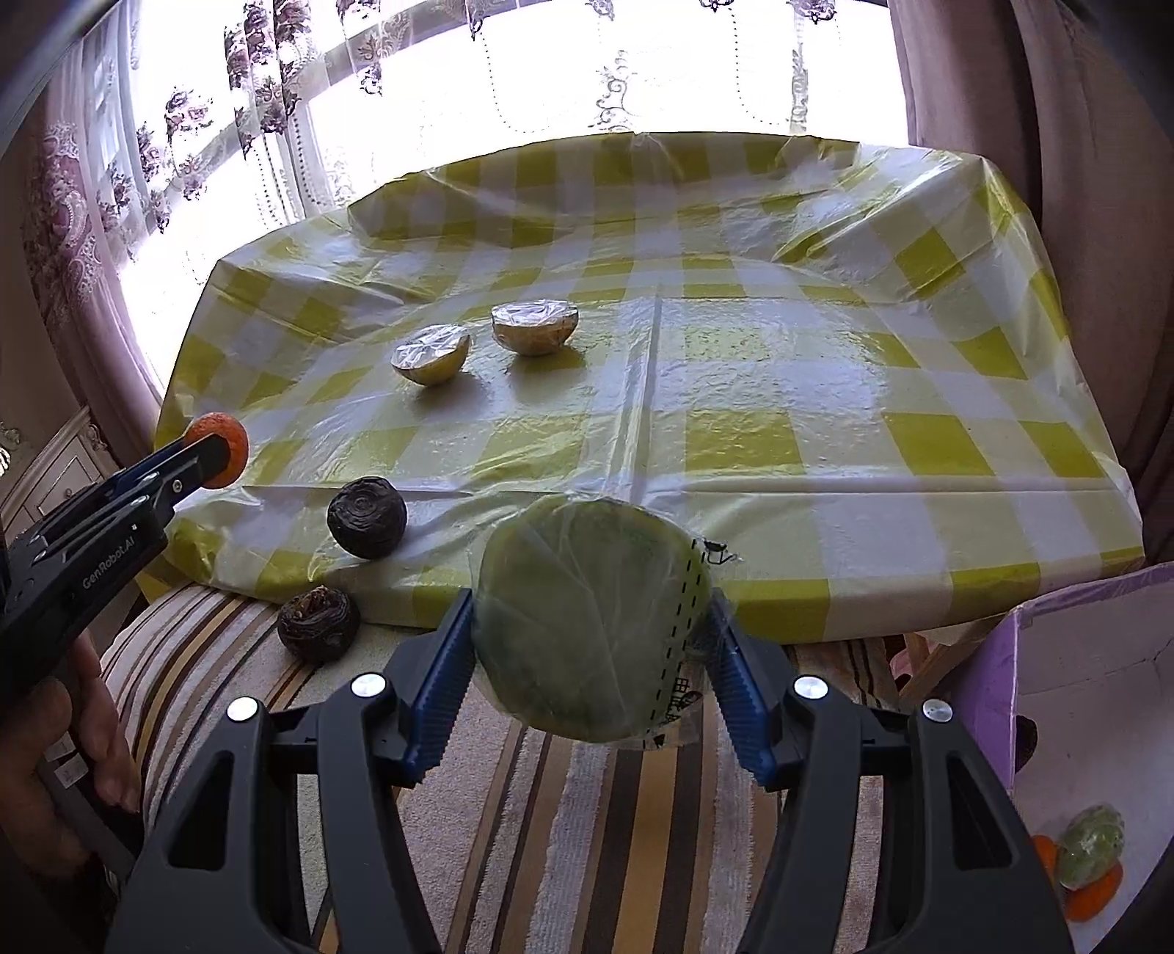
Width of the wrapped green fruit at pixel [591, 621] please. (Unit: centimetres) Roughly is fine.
The physical width of the wrapped green fruit at pixel [591, 621] comes out to 6 cm.

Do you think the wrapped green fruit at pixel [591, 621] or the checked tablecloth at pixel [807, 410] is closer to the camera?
Of the two, the wrapped green fruit at pixel [591, 621] and the checked tablecloth at pixel [807, 410], the one nearest the camera is the wrapped green fruit.

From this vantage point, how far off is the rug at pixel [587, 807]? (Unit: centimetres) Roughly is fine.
The camera is separated from the rug at pixel [587, 807] by 11 cm.

